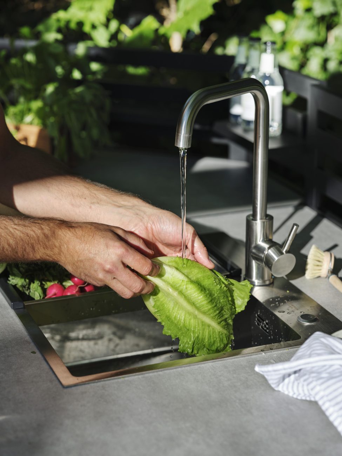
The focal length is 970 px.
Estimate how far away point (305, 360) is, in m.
1.533
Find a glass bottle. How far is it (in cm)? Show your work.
Location: (250, 73)
Opposite edges: (246, 130), (255, 38)
Apparent size = √((255 − 246)² + (130 − 38)²) = 92 px
Physical size ≈ 24.1 cm
Distance from the camera = focal length × physical size ÷ apparent size = 970 × 24.1 ÷ 92 = 254.1 cm
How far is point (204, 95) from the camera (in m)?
1.674
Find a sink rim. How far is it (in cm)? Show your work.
Location: (136, 370)
Opposite edges: (40, 352), (341, 327)
Apparent size = √((341 − 40)² + (352 − 327)²) = 302 px
Physical size ≈ 51.6 cm
Distance from the camera = focal length × physical size ÷ apparent size = 970 × 51.6 ÷ 302 = 165.7 cm
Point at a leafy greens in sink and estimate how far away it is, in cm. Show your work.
Location: (196, 304)
Opposite edges: (153, 260), (232, 337)
Apparent size = √((232 − 153)² + (337 − 260)²) = 110 px
Physical size ≈ 20.3 cm
Distance from the camera = focal length × physical size ÷ apparent size = 970 × 20.3 ÷ 110 = 179.0 cm
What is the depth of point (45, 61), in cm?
287.6
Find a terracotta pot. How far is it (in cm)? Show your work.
Location: (32, 136)
Opposite edges: (7, 124), (50, 145)
Apparent size = √((50 − 7)² + (145 − 124)²) = 48 px
Physical size ≈ 13.3 cm
Distance from the camera = focal length × physical size ÷ apparent size = 970 × 13.3 ÷ 48 = 268.8 cm
